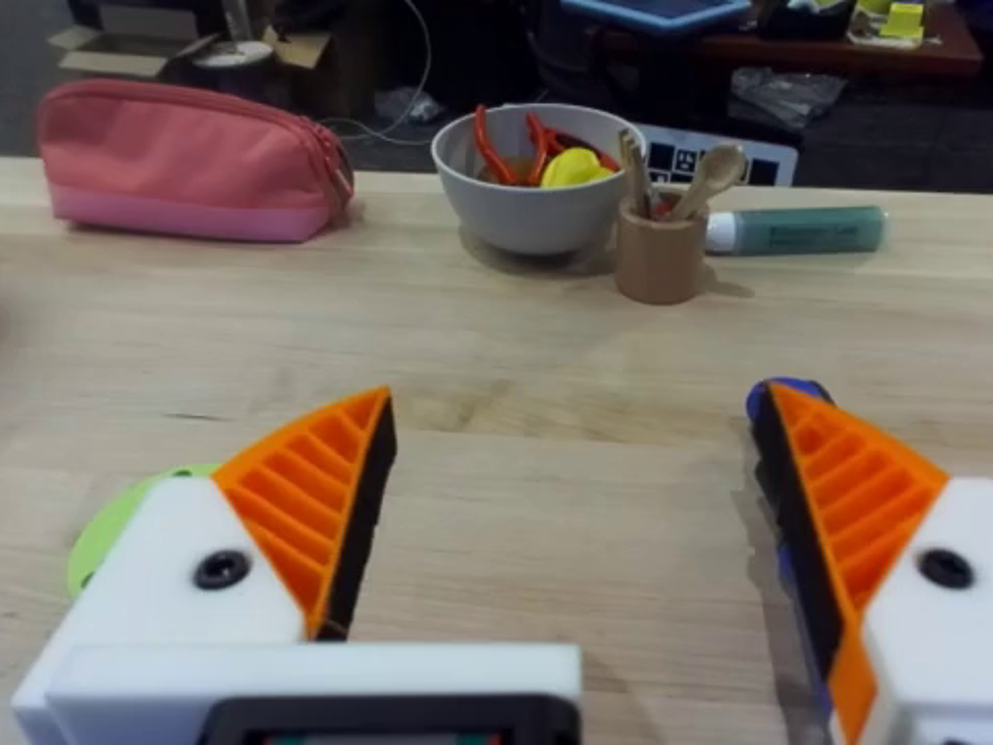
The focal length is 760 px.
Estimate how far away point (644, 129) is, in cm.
153.1
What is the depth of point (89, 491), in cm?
37.5
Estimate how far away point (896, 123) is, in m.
2.938
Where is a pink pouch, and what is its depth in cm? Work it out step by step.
Pixel: (187, 162)
Opposite edges: (40, 145), (353, 178)
Apparent size = √((353 − 40)² + (178 − 145)²) = 315 px
Actual size ≈ 23.7 cm
Depth = focal length × actual size ÷ apparent size = 760 × 23.7 ÷ 315 = 57.2 cm
